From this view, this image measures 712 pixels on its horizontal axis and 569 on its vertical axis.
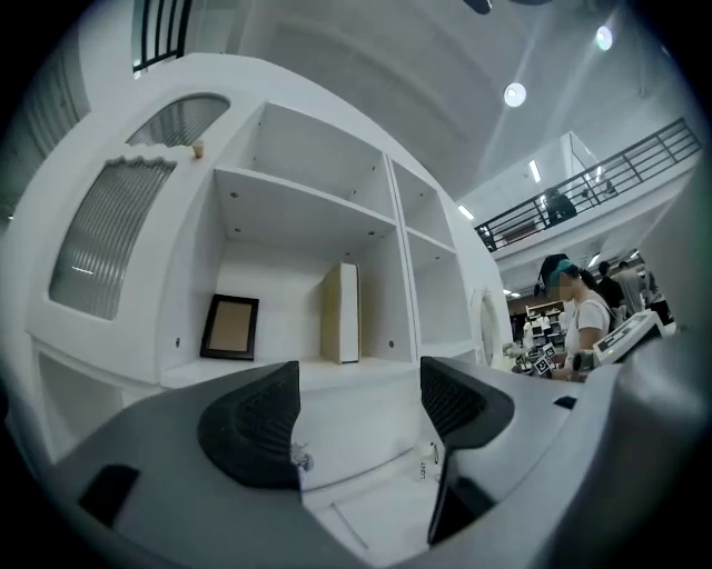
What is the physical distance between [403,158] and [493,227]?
13.850ft

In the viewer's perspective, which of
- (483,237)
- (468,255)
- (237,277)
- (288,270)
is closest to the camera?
(237,277)

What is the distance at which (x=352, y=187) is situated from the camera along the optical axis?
0.597 meters

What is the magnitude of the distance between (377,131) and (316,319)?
157.9 centimetres

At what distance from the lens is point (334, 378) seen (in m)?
0.220

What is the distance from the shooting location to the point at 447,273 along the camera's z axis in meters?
0.544

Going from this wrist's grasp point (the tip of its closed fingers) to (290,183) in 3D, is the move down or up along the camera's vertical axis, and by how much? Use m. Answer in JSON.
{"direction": "up", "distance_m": 0.227}

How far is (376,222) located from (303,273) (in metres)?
0.252

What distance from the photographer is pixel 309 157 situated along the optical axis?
1.515 feet

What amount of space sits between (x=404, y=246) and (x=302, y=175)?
44.6 cm

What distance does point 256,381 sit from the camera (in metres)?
0.056

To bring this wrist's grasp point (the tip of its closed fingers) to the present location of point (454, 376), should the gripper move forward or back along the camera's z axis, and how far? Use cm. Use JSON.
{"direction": "back", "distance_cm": 5.2}

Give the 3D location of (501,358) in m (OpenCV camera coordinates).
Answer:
(1.207, 0.646, 1.090)

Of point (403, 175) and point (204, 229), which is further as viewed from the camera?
point (403, 175)

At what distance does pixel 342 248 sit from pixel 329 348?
273 millimetres

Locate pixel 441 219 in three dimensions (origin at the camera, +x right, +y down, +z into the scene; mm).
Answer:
(320, -242, 587)

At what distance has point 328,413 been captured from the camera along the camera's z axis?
39.1 cm

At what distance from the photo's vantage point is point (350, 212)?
0.336 meters

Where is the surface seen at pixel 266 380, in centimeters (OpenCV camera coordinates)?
(-3.8, 4.1, 5.9)

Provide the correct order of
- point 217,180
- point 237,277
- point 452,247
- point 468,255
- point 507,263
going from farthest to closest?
point 507,263 → point 468,255 → point 452,247 → point 237,277 → point 217,180

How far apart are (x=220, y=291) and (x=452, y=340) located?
26.87 inches

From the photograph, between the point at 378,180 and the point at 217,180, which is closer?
the point at 217,180

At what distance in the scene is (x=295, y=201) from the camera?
29.2cm

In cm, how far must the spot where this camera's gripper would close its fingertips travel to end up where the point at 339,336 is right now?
22.5

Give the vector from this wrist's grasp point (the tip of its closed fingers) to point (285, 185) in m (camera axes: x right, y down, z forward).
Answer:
(-0.133, -0.222, 0.144)

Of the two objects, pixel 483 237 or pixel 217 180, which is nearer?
pixel 217 180

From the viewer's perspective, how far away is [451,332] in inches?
19.72
